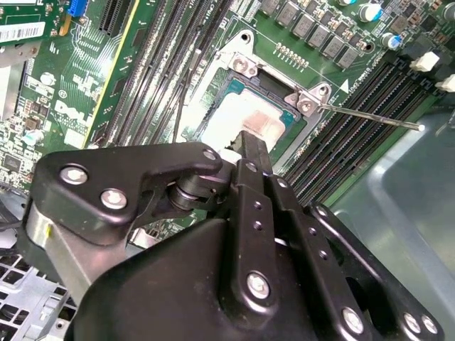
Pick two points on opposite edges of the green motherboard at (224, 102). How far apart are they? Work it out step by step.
Real span ~ 26.8 cm
Opposite edges: (16, 102), (435, 102)
Span in pixels = 435 - 16 = 419 px
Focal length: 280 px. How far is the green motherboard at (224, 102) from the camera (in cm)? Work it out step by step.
Depth = focal length * real span / span in pixels = 280 * 26.8 / 419 = 17.9 cm
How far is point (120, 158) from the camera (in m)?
0.09
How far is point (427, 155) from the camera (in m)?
0.17
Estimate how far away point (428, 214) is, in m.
0.15
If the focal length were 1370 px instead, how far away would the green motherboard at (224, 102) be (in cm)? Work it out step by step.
Depth = focal length * real span / span in pixels = 1370 * 26.8 / 419 = 87.6 cm
